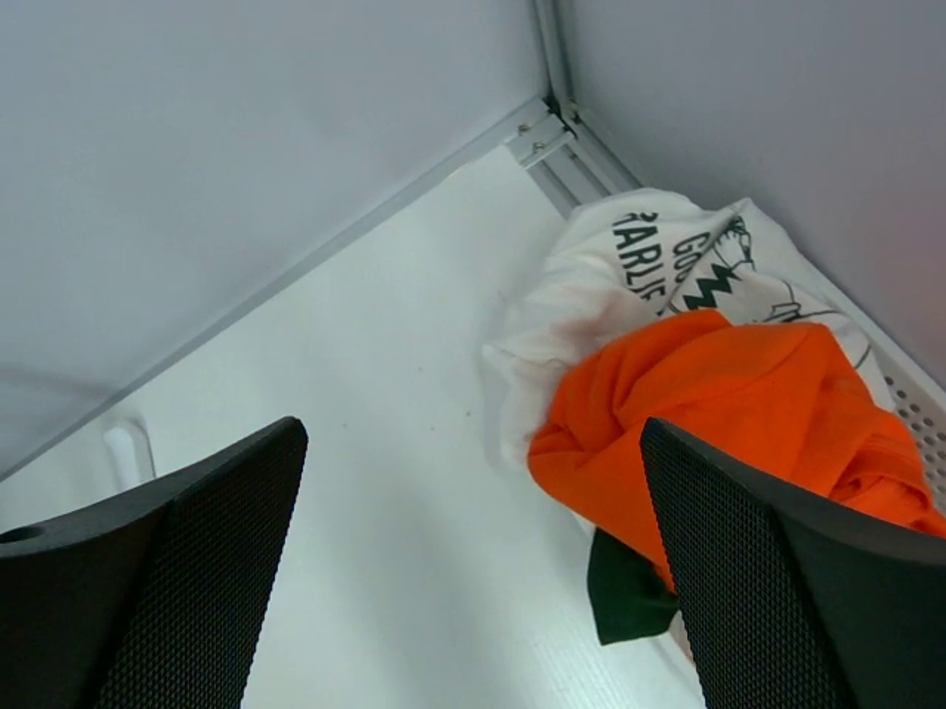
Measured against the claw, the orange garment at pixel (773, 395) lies right.
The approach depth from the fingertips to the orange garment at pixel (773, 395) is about 9.9 cm.
